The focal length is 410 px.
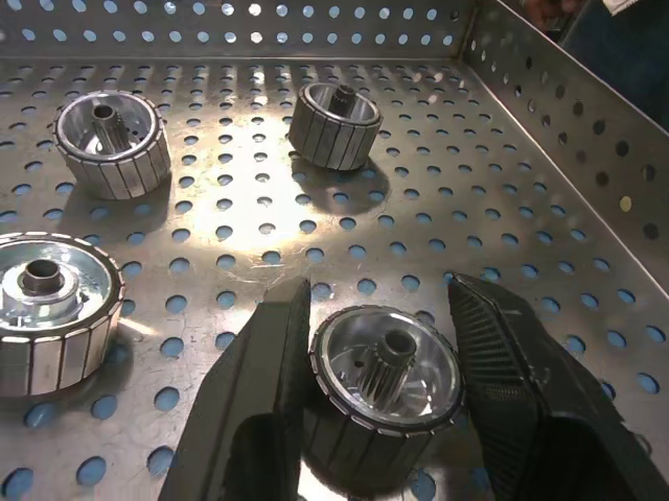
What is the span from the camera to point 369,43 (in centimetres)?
24.9

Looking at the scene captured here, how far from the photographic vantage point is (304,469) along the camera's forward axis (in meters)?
0.093

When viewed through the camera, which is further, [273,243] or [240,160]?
[240,160]

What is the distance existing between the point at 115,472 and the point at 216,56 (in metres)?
0.221

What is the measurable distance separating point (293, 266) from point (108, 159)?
7.4 cm

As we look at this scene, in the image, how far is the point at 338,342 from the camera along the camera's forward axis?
9.9cm

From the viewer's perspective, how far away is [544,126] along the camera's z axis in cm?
20.1

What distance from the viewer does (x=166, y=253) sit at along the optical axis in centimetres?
14.0

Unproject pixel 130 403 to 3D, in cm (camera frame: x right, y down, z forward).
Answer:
(-5.4, 3.9, 10.5)

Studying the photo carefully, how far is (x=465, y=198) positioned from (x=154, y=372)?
0.134 m

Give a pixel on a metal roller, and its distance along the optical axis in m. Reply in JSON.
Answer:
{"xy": [385, 380], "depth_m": 0.090}

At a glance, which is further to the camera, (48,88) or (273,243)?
(48,88)

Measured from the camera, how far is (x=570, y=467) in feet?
0.202

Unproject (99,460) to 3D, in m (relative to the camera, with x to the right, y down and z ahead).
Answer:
(-0.056, 0.049, 0.095)

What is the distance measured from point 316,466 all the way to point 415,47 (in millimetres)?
249

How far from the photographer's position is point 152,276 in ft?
0.437

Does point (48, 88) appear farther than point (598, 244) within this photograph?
Yes

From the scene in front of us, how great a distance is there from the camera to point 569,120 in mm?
186
